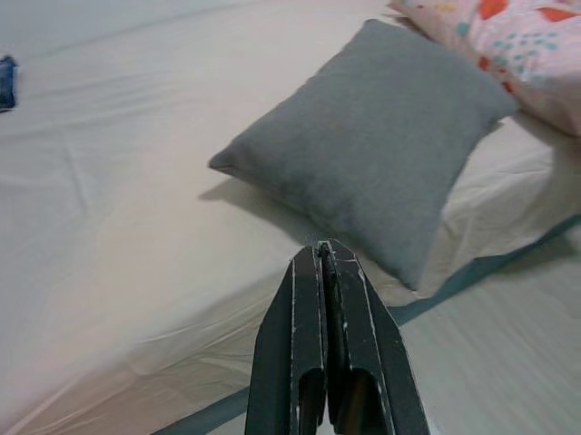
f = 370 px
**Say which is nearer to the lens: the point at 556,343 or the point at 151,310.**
point at 151,310

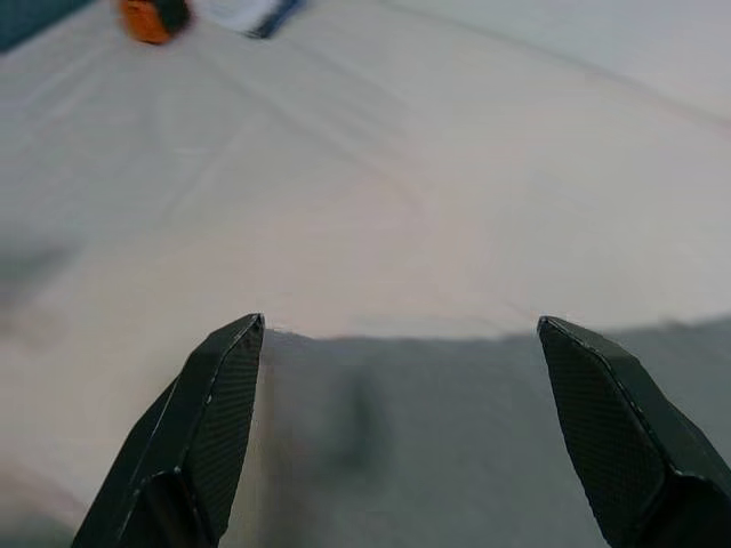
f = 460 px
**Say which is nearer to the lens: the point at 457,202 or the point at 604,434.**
point at 604,434

